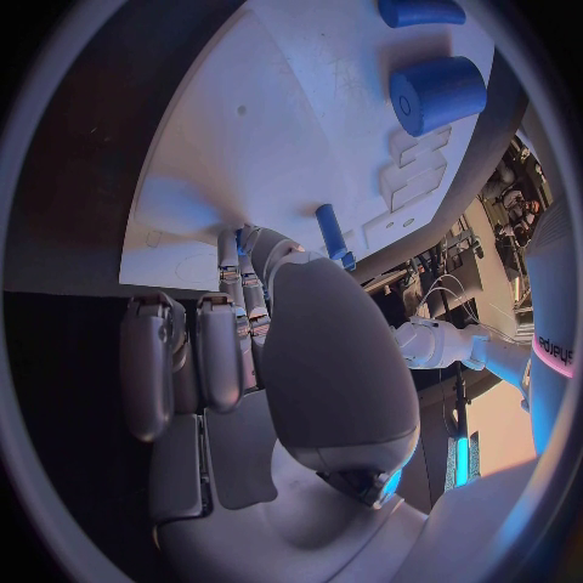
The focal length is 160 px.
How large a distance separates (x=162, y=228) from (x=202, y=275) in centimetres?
9.5

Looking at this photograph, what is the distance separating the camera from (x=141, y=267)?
5.31 inches

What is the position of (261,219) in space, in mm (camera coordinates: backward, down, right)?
(-140, -52, -22)

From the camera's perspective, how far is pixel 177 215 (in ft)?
0.331

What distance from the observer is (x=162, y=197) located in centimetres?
8.2

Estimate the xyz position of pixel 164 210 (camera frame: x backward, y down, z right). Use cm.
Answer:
(-9.2, -4.6, -8.6)

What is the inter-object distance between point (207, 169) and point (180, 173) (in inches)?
0.65

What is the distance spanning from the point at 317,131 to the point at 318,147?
0.011 m

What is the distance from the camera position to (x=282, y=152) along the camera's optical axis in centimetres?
9.0

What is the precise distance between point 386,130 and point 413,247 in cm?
48.5

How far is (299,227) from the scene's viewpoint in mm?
172

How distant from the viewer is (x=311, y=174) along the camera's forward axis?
0.112 meters

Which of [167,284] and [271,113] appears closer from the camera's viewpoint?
[271,113]

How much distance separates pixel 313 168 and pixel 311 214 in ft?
0.167

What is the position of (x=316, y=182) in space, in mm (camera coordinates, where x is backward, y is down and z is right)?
(-122, -71, 24)

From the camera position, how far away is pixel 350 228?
207mm

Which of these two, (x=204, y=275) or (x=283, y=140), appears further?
(x=204, y=275)

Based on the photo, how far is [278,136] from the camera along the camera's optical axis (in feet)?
0.263

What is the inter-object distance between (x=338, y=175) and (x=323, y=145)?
0.032 meters

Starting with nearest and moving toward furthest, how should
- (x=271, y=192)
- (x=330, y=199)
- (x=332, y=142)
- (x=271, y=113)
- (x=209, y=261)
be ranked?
(x=271, y=113)
(x=332, y=142)
(x=271, y=192)
(x=330, y=199)
(x=209, y=261)

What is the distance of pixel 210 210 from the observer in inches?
4.38

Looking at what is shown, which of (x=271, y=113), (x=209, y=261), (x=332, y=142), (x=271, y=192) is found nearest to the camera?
(x=271, y=113)
